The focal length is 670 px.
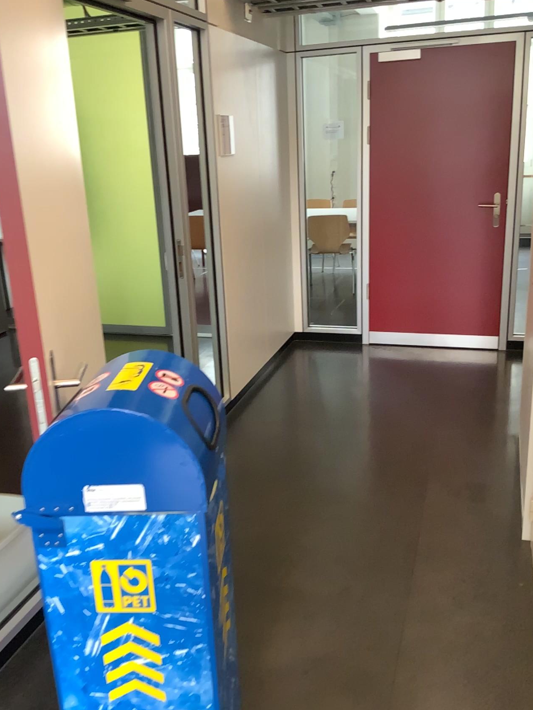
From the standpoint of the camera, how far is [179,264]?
3307mm

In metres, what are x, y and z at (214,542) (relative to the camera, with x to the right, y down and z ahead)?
(-0.12, 0.42, 1.50)

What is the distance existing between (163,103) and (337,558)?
2136 mm

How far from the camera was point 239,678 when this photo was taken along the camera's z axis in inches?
80.9

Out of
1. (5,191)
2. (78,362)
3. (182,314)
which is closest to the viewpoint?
(5,191)

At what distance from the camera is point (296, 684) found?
204cm

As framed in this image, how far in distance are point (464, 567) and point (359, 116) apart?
10.9ft

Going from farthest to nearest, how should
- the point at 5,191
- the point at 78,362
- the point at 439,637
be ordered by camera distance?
the point at 439,637 > the point at 78,362 > the point at 5,191

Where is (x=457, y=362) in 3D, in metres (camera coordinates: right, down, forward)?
(1.34, 0.05, 4.73)

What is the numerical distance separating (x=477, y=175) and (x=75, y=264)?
11.5 feet

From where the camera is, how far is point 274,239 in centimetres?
471

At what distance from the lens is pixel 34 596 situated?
2338 mm

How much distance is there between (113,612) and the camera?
1.48 meters

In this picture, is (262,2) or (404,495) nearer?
(404,495)

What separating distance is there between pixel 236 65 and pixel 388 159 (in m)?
1.36

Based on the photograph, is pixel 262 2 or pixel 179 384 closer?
pixel 179 384

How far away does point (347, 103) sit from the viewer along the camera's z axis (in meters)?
4.80

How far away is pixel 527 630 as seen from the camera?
222cm

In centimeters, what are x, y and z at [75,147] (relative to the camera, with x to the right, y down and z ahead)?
(-59, -64, 203)

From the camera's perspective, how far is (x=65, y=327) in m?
1.87

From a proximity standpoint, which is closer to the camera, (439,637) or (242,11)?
(439,637)

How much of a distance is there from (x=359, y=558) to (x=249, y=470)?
0.89 metres

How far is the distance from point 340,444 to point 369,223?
203cm
